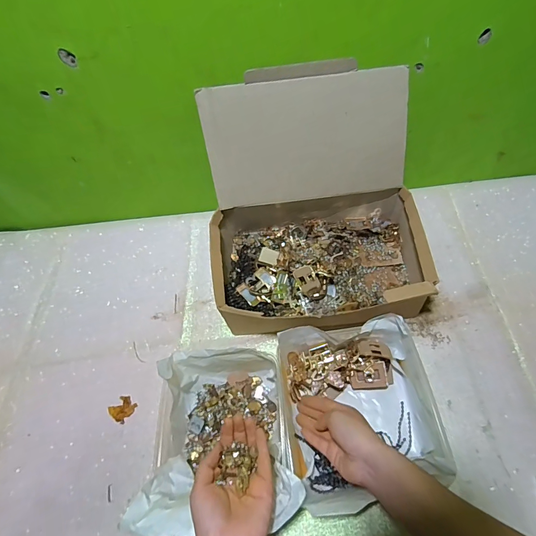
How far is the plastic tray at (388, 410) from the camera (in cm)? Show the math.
Edge pixels: (309, 326), (356, 513)
Physical size ≈ 26.4 cm
Size in pixels = √((356 − 309)² + (513 − 326)²) = 193 px
Focal length ≈ 340 px
Distance = focal length × physical size / size in pixels = 340 × 26.4 / 193 = 46.5 cm
